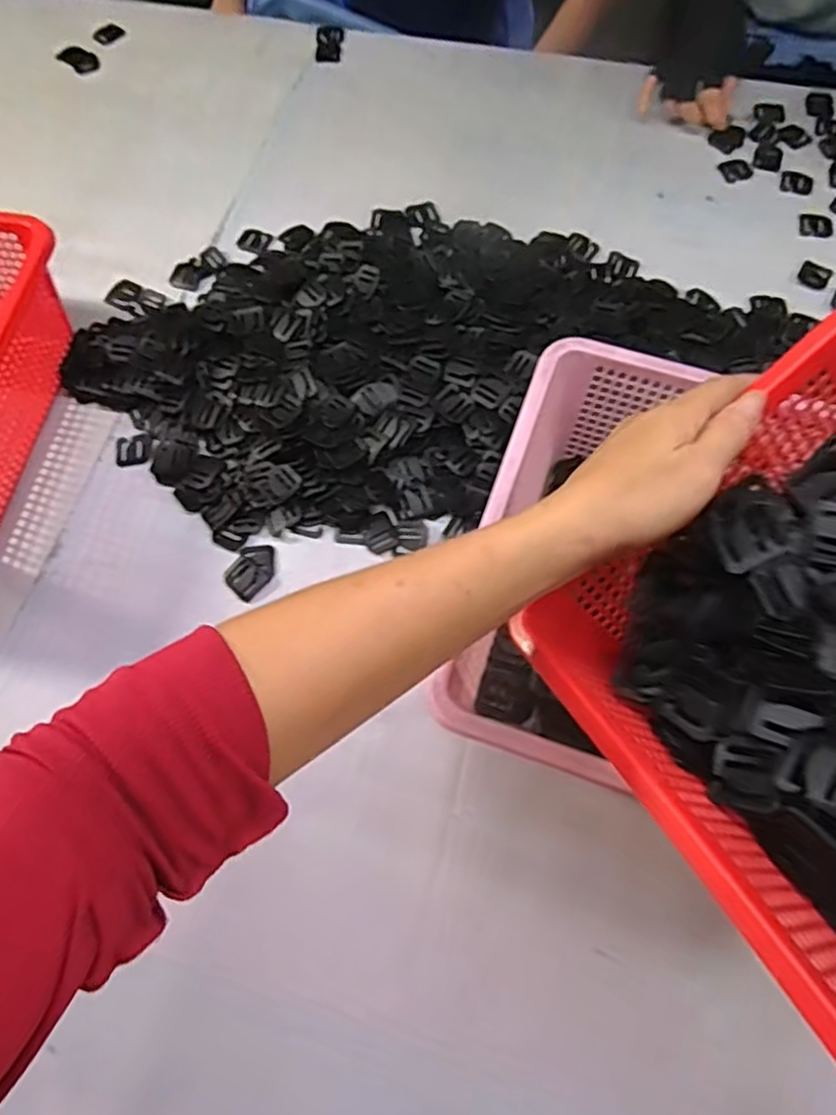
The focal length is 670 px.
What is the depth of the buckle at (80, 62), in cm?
83.4
